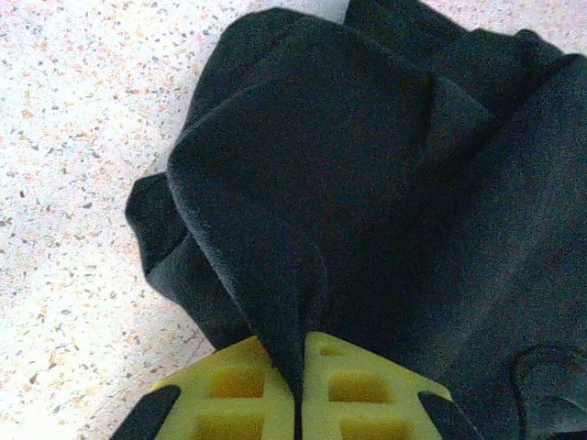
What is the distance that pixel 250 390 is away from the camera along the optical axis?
0.072 meters

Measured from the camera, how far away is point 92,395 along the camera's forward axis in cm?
16.6

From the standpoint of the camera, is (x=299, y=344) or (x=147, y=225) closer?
(x=299, y=344)

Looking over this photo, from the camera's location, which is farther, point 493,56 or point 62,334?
point 493,56

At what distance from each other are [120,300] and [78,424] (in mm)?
58

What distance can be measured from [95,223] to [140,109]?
0.063 m

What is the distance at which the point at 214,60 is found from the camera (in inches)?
7.59

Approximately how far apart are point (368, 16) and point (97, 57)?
6.43 inches

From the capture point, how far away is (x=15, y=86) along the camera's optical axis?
0.171 m

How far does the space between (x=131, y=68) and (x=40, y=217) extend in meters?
0.088

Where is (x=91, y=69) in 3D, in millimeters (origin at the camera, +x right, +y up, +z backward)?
(-104, 77, -182)

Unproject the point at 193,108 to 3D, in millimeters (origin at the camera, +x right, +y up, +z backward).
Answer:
(-53, 58, -187)

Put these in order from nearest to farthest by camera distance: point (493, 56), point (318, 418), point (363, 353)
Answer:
1. point (318, 418)
2. point (363, 353)
3. point (493, 56)

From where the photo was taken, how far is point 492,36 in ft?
0.814

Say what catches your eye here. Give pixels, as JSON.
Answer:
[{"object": "t-shirt", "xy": [303, 229]}]

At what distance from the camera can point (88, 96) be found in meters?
0.180

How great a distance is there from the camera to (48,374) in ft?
0.532

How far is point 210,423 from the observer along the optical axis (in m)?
0.058
